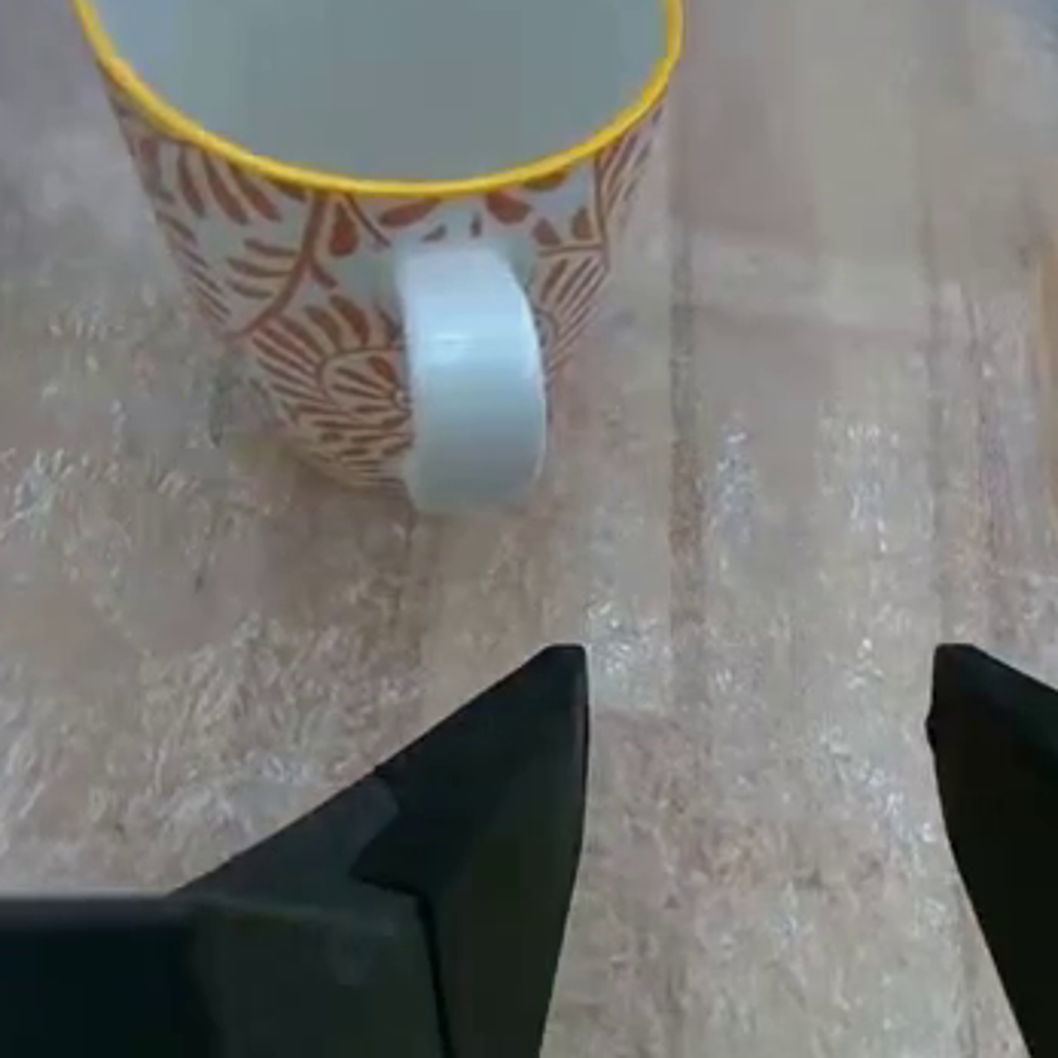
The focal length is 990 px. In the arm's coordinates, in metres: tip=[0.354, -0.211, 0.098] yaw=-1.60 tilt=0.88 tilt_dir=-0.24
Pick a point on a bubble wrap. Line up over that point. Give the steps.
Bubble wrap: at (74, 635)
Where the gripper would land: (610, 857)
Error right in the picture ≈ -0.105 m
Error up in the picture ≈ 0.037 m
Picture right, in the arm's axes = (cos(yaw), sin(yaw)) = (cos(-1.60), sin(-1.60)) = (-0.029, -1.000)
Picture up, in the arm's axes = (-sin(yaw), cos(yaw)) = (1.000, -0.029)
Move = error right · picture right + error up · picture up = -0.105 · (-0.029, -1.000) + 0.037 · (1.000, -0.029) = (0.040, 0.104) m
Goal = tip + move = (0.354, -0.211) + (0.040, 0.104) = (0.394, -0.107) m
Length of the move = √(0.040² + 0.104²) = 0.111 m
Lined up to begin with (within 0.02 m)? 0.111 ≥ 0.02, so no
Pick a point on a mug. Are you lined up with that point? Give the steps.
Mug: at (346, 218)
Where the gripper would land: (610, 857)
Error right in the picture ≈ -0.054 m
Error up in the picture ≈ 0.058 m
Picture right, in the arm's axes = (cos(yaw), sin(yaw)) = (cos(-1.60), sin(-1.60)) = (-0.029, -1.000)
Picture up, in the arm's axes = (-sin(yaw), cos(yaw)) = (1.000, -0.029)
Move = error right · picture right + error up · picture up = -0.054 · (-0.029, -1.000) + 0.058 · (1.000, -0.029) = (0.060, 0.052) m
Goal = tip + move = (0.354, -0.211) + (0.060, 0.052) = (0.414, -0.159) m
Length of the move = √(0.060² + 0.052²) = 0.079 m
Lined up (within 0.02 m)? 0.079 ≥ 0.02, so no
